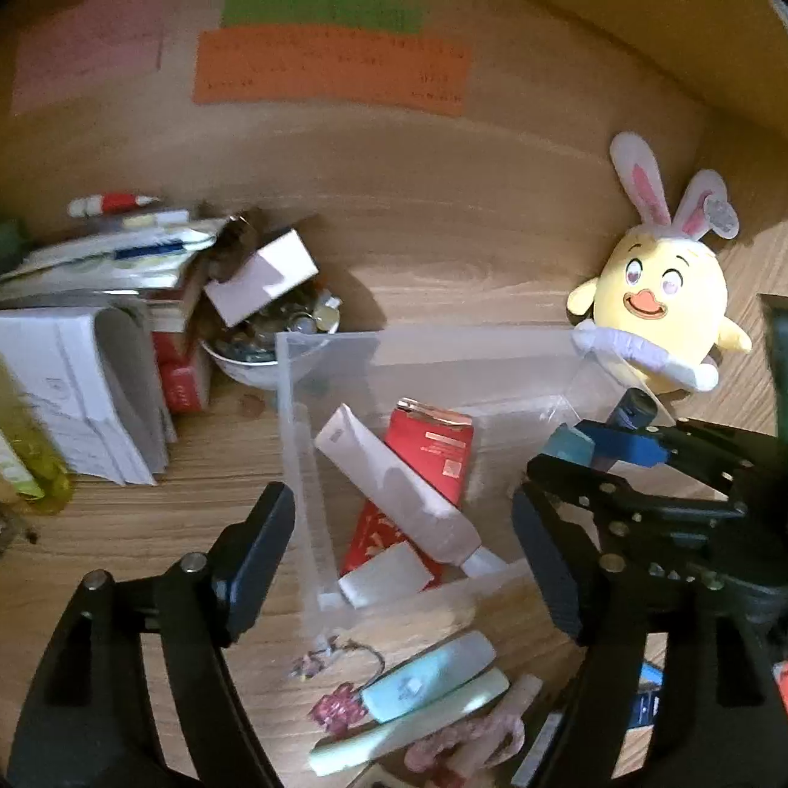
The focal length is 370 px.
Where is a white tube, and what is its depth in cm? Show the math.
Location: (399, 491)
Opposite edges: (389, 519), (426, 481)
Apparent size = √((426 − 389)² + (519 − 481)²) = 53 px
Physical size ≈ 3.1 cm
Depth = focal length × physical size ÷ apparent size = 370 × 3.1 ÷ 53 = 21.6 cm
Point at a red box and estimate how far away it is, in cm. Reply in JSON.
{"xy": [435, 449], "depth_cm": 23.1}
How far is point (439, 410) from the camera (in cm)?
25.4
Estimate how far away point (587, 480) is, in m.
0.148
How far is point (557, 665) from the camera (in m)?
0.161
